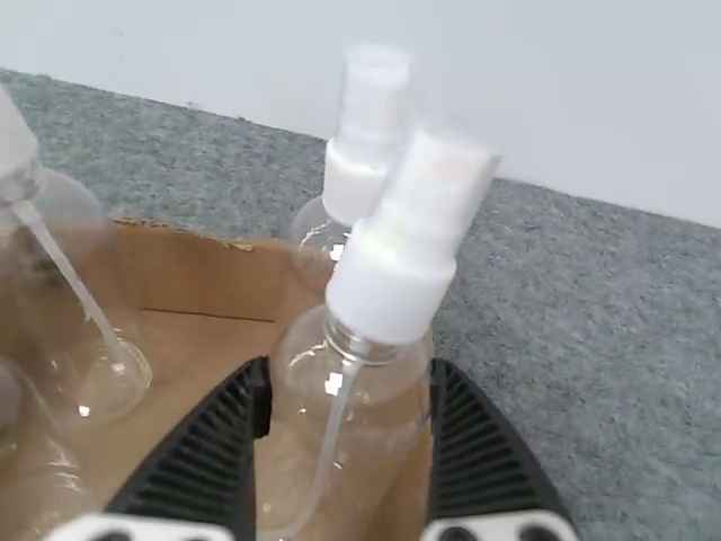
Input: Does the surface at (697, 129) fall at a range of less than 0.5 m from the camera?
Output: Yep.
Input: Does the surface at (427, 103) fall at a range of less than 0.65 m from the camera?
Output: Yep.
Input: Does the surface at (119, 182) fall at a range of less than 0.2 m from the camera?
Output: Nope.
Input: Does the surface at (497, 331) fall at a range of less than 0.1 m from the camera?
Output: Nope.
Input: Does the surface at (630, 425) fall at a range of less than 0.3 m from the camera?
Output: Yep.
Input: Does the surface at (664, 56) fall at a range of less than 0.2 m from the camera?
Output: Nope.
